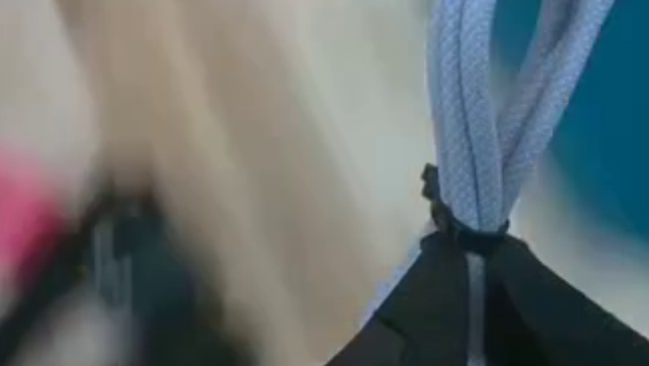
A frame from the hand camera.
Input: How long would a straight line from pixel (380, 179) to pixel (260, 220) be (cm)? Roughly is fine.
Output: 5 centimetres
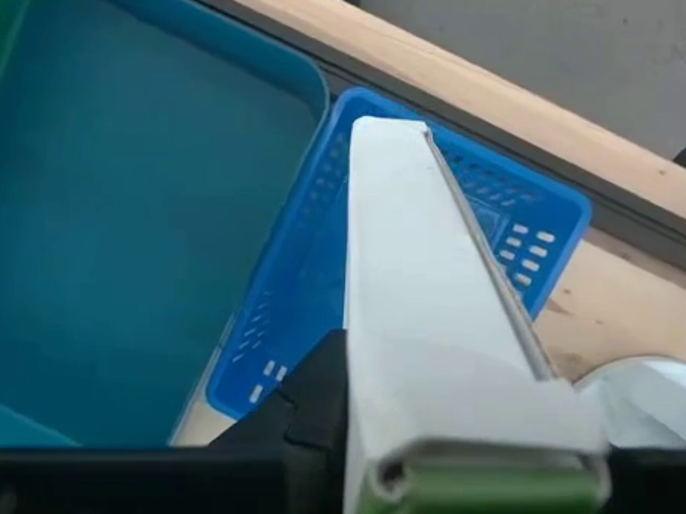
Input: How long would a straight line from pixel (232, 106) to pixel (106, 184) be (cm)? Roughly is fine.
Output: 8 centimetres
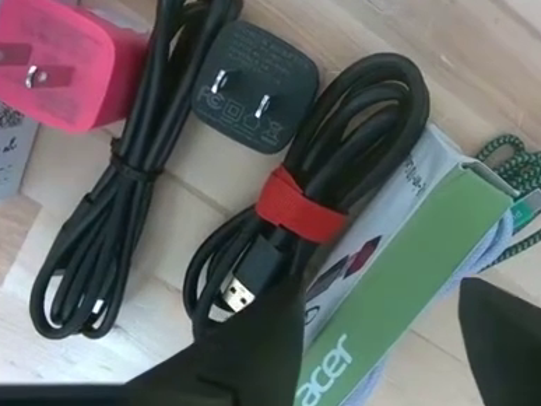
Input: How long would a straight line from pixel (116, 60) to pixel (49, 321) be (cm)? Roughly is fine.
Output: 12 centimetres
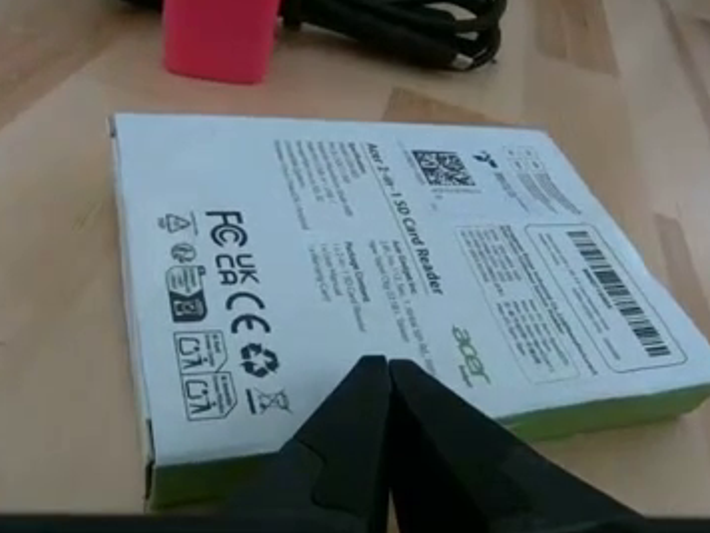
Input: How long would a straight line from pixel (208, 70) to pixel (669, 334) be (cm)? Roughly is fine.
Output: 16 centimetres
